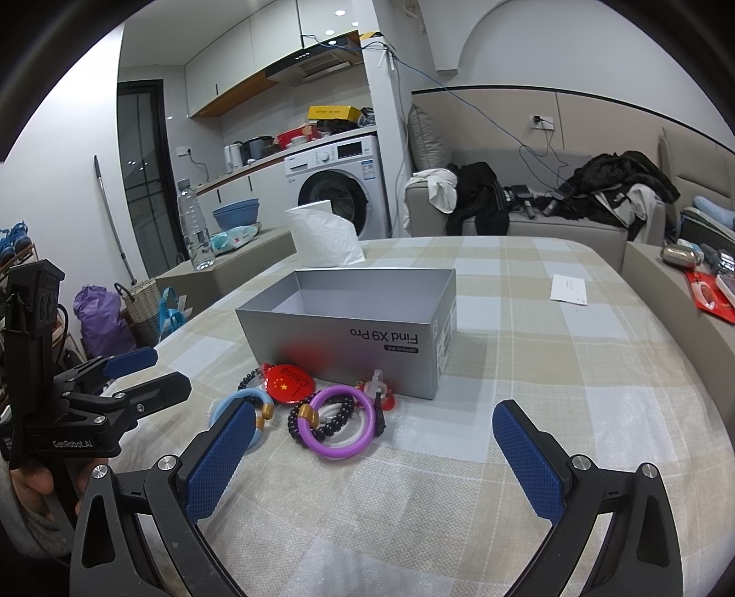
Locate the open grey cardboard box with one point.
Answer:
[359, 322]

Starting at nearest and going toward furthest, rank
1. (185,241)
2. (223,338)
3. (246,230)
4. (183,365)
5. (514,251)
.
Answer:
1. (183,365)
2. (223,338)
3. (514,251)
4. (185,241)
5. (246,230)

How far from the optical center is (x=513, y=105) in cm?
129.1

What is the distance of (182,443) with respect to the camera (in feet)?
0.583

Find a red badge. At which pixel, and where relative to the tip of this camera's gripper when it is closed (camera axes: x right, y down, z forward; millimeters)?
(291, 385), offset (-70, 17, 87)

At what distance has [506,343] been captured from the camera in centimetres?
23.8

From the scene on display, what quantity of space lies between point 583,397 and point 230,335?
0.385m

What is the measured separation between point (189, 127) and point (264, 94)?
74.1cm

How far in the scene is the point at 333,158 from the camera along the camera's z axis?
4.532ft

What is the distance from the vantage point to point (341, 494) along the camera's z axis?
139 millimetres

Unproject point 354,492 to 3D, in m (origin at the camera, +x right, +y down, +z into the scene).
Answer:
(-0.012, 0.099, 0.140)

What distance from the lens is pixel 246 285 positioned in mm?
514

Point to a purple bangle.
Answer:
(340,425)

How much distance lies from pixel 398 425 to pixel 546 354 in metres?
0.142

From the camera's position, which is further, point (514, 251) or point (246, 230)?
point (246, 230)

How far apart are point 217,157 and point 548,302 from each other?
2900 mm

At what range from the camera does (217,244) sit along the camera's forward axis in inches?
24.30

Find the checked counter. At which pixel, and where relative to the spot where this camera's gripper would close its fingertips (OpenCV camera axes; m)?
(551, 368), offset (0.143, 0.004, 0.068)

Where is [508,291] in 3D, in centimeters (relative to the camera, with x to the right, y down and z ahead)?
(16.4, -3.4, 32.5)

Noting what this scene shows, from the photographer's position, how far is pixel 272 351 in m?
0.246

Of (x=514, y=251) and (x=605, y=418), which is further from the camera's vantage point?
(x=514, y=251)
